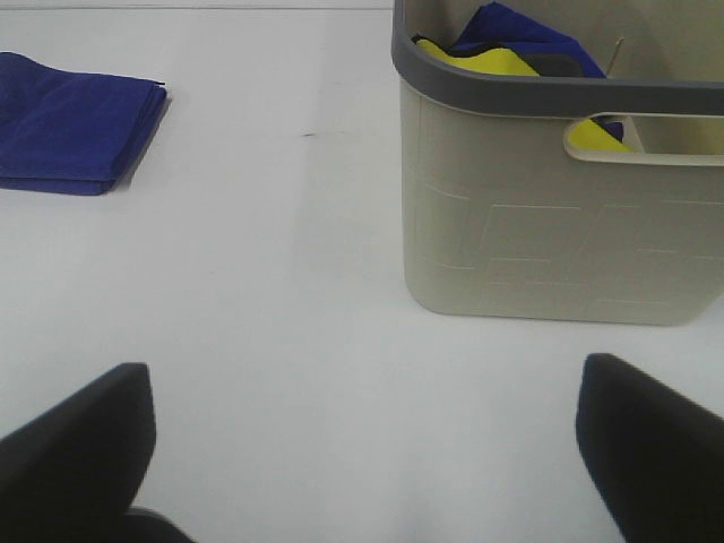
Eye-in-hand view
(1) Is the surface at x=689, y=206 farther from the camera than the surface at x=179, y=94, or is it the other way around?
1) the surface at x=179, y=94 2) the surface at x=689, y=206
Solution: 1
(2) Is the surface at x=125, y=85 farther from the camera than the surface at x=661, y=395, or is it the other way around?
1) the surface at x=661, y=395 2) the surface at x=125, y=85
Solution: 2
(3) Is the surface at x=420, y=131 farther from the camera than the surface at x=355, y=492, or is it the other way around?
1) the surface at x=355, y=492 2) the surface at x=420, y=131
Solution: 1
